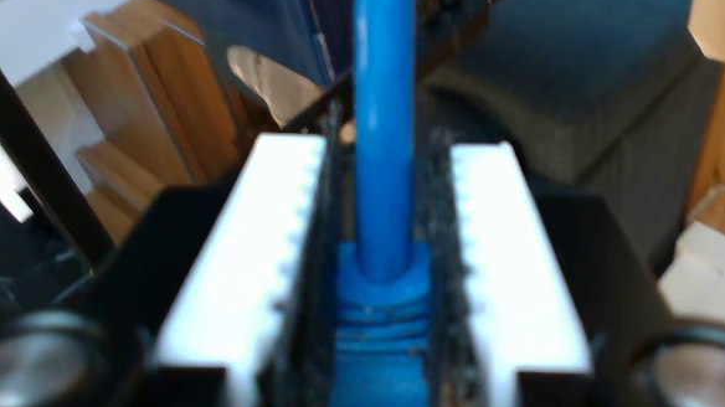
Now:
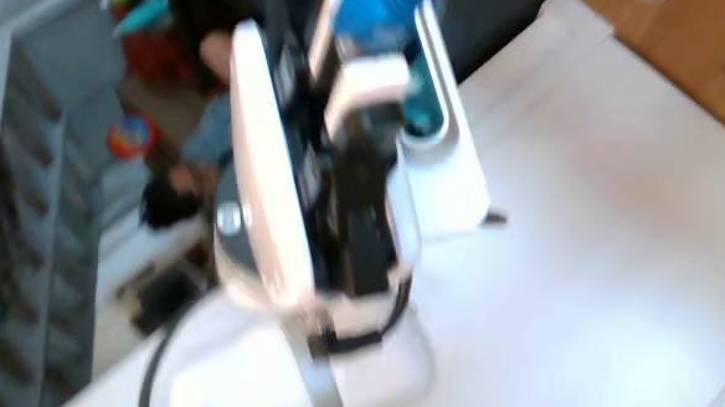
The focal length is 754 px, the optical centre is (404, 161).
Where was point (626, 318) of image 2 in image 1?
out of view
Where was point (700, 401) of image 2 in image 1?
out of view
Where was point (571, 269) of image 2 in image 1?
out of view
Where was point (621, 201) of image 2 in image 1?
out of view
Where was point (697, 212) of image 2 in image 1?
out of view
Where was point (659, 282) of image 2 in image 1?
out of view
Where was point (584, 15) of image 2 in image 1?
out of view
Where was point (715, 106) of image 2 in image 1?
out of view
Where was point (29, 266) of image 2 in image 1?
out of view
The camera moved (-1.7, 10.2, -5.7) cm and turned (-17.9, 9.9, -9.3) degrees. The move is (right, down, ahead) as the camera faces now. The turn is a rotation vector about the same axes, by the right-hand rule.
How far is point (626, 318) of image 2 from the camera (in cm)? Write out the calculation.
Match in image 1: out of view, so can't triangulate
Depth by eye: about 157.3 cm
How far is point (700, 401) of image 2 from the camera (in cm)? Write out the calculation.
Match in image 1: out of view, so can't triangulate
Depth by eye: about 149.6 cm
